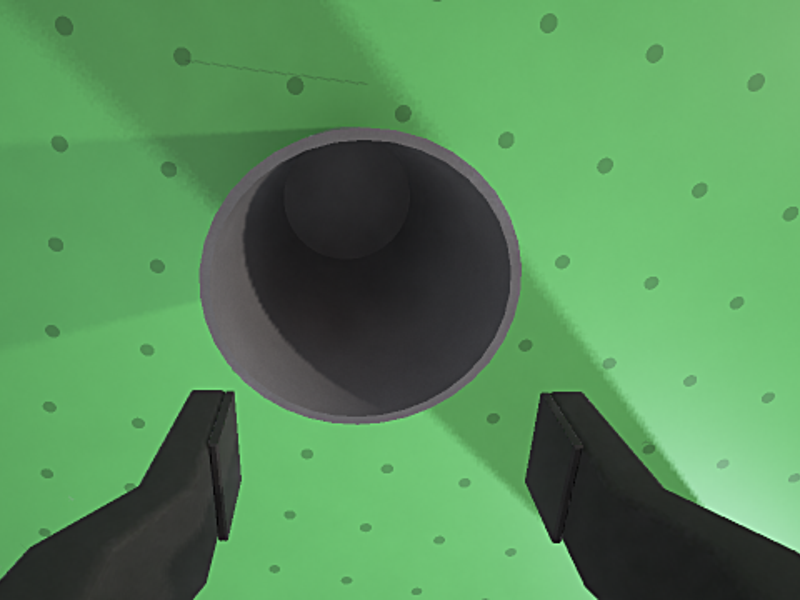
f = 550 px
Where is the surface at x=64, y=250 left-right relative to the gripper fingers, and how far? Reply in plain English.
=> About 14.1 cm to the left.
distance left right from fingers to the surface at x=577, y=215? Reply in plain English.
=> Just about 10.3 cm to the right.
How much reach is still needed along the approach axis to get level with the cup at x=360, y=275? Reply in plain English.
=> I'd say 13.4 cm.
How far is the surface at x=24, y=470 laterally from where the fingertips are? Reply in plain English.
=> I'd say 19.1 cm to the left.
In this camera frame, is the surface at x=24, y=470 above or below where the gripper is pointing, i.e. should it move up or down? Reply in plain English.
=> That's a move down.
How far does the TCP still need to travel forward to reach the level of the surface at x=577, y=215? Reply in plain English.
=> 15.7 cm more.
